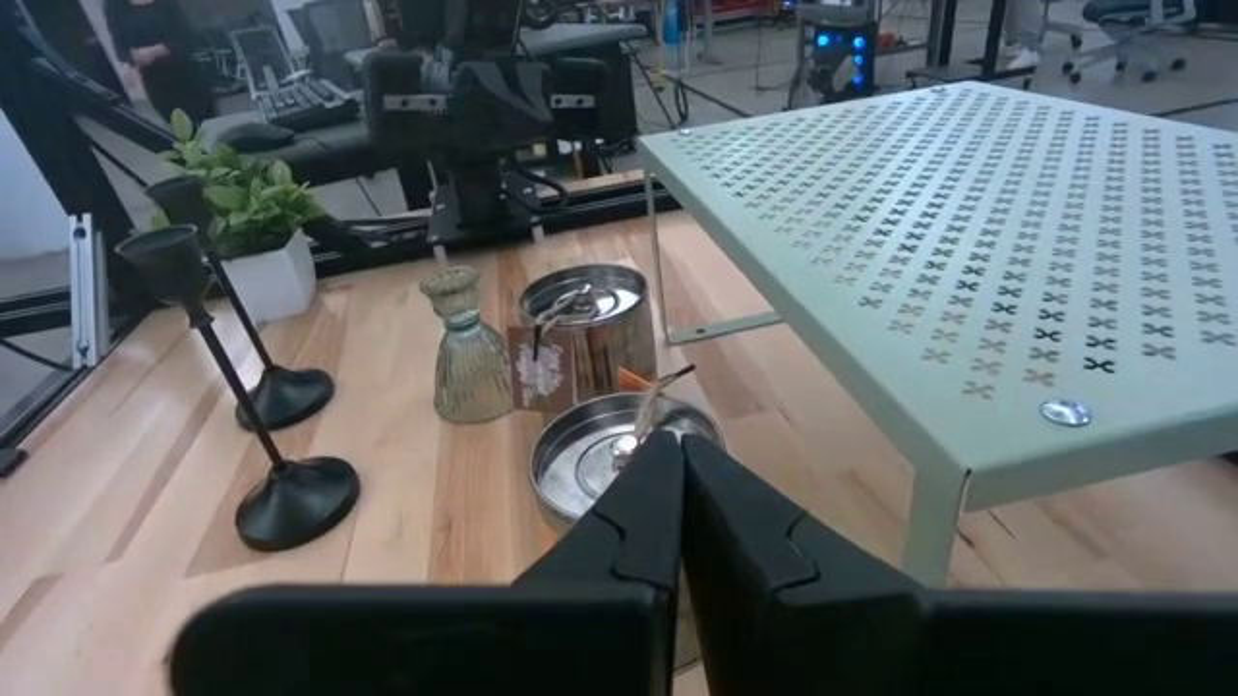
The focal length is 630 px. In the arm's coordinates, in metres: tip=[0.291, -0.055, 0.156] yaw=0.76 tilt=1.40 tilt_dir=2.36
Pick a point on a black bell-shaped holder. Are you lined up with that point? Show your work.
Black bell-shaped holder: at (302, 499)
Spot straight below the gripper: below the image
Offset right in the image ≈ -0.212 m
Offset up in the image ≈ 0.176 m
Image right, in the arm's axes = (cos(yaw), sin(yaw)) = (cos(0.76), sin(0.76)) = (0.725, 0.689)
Image up, in the arm's axes = (-sin(yaw), cos(yaw)) = (-0.689, 0.725)
Move = offset right × image right + offset up × image up = -0.212 × (0.725, 0.689) + 0.176 × (-0.689, 0.725) = (-0.275, -0.018) m
Goal = tip + move = (0.291, -0.055) + (-0.275, -0.018) = (0.016, -0.073) m
Distance to move = √((-0.275)² + (-0.018)²) = 0.276 m
Lined up (within 0.02 m)? 0.276 ≥ 0.02, so no
